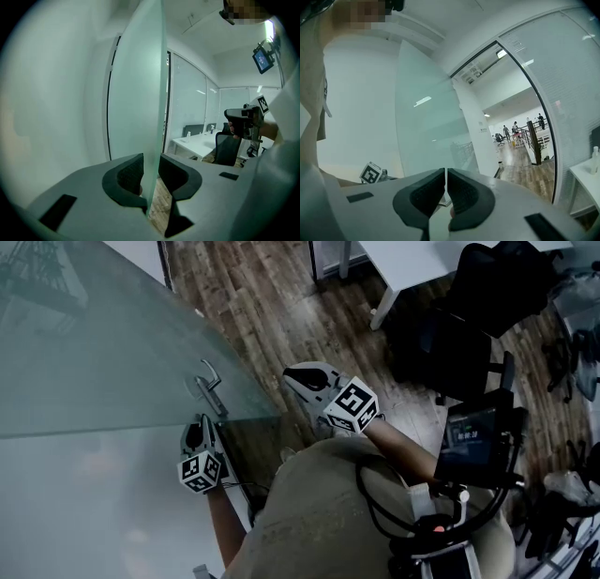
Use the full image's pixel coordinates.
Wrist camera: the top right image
the depth at the surface at [392, 78]? Use centimetres. Round it. Answer in JSON.
Answer: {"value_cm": 71}
dist the surface at [391, 112] to the surface at [461, 125]? Use centimetres. Round it. Answer in JSON.
Answer: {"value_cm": 79}
At what distance from the camera does the surface at [461, 125] appear? Use centimetres. Round it. Answer in JSON.
Answer: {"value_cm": 103}
